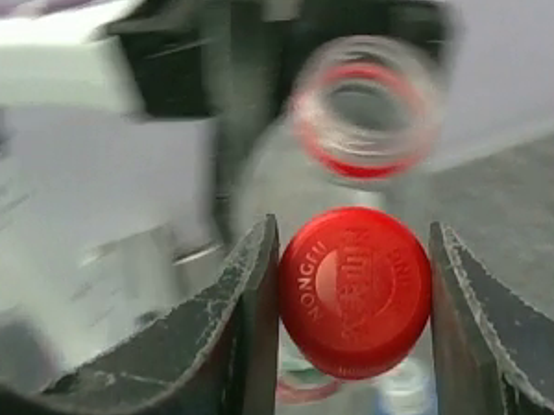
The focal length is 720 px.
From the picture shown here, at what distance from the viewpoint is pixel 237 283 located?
11.3 cm

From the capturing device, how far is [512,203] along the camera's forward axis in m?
0.88

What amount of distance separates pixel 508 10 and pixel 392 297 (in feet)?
2.95

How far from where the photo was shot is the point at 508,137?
0.97 meters

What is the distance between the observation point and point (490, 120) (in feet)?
3.30

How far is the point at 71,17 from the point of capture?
41.3 cm

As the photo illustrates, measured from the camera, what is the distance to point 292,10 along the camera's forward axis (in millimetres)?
259

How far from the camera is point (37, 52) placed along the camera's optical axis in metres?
0.41

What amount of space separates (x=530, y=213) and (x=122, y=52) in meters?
0.62

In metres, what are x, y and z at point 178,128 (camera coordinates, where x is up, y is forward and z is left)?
(0.099, 0.902, 0.119)

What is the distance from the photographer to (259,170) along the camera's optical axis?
249 millimetres

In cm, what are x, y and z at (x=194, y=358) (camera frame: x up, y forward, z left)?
(-1.6, 8.2, 0.9)

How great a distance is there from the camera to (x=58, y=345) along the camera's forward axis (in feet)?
2.05

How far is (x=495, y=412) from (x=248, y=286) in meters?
0.08

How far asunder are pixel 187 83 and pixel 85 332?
30.7cm

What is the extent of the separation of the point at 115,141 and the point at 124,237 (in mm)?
148

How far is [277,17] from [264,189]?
6.5 centimetres

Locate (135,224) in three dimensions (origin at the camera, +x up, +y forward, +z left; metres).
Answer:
(-0.020, 0.976, 0.181)
